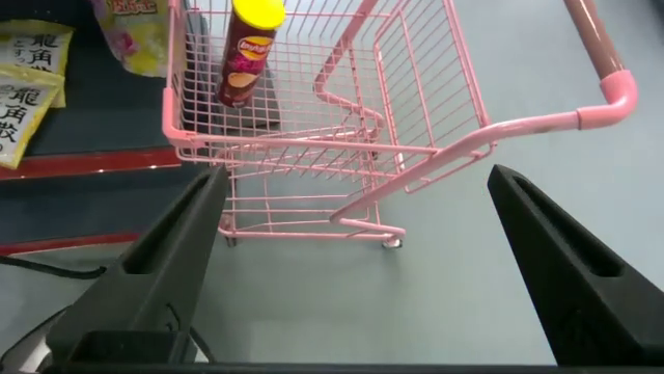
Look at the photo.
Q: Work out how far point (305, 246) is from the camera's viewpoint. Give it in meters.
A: Approximately 1.153 meters
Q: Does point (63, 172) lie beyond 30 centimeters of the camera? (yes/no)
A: Yes
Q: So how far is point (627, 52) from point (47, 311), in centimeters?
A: Approximately 282.2 centimeters
